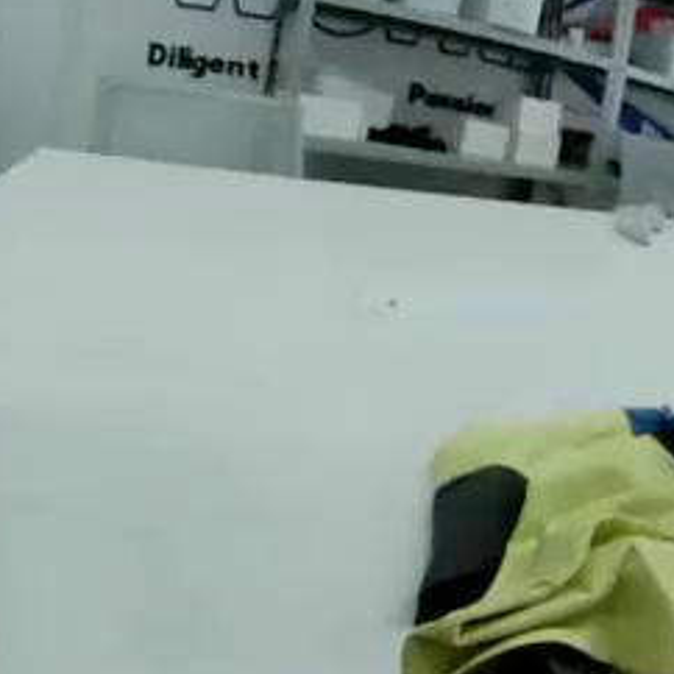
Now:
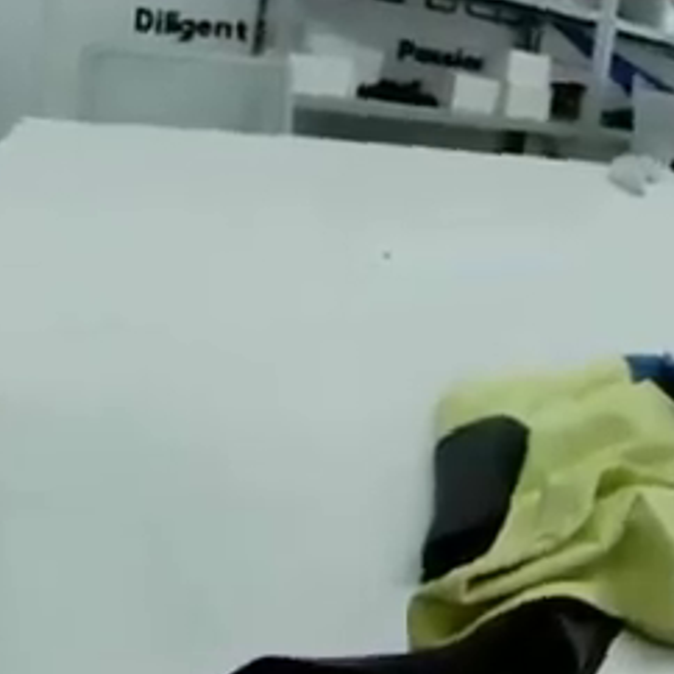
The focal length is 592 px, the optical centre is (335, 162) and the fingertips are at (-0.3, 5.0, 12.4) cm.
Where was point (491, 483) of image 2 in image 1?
[488, 530]
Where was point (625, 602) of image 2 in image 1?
[615, 649]
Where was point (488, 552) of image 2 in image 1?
[483, 598]
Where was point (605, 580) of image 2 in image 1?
[596, 628]
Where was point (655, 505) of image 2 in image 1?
[648, 556]
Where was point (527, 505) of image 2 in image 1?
[523, 553]
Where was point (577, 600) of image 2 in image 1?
[568, 646]
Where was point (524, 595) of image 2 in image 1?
[516, 640]
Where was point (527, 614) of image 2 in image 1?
[519, 658]
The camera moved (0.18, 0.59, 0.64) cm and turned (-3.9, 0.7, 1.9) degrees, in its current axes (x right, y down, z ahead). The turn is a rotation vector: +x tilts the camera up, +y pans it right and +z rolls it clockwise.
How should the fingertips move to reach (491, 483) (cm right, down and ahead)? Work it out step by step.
In image 1: (488, 530)
Lens distortion: too large to triangulate
Depth by eye ≈ 23.0 cm
Right of the camera ≈ 7.0 cm
Down from the camera ≈ 14.3 cm
Offset = (right, down, depth) - fingertips = (7.0, 14.3, 23.0) - (-0.3, 5.0, 12.4) = (7.3, 9.3, 10.6) cm
Between the fingers? no
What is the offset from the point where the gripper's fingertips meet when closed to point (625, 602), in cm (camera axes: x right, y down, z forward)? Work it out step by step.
In image 1: (615, 649)
Lens distortion: too large to triangulate
Depth by eye ≈ 16.3 cm
Right of the camera ≈ 11.4 cm
Down from the camera ≈ 17.3 cm
Offset = (right, down, depth) - fingertips = (11.4, 17.3, 16.3) - (-0.3, 5.0, 12.4) = (11.7, 12.3, 3.9) cm
Between the fingers? no
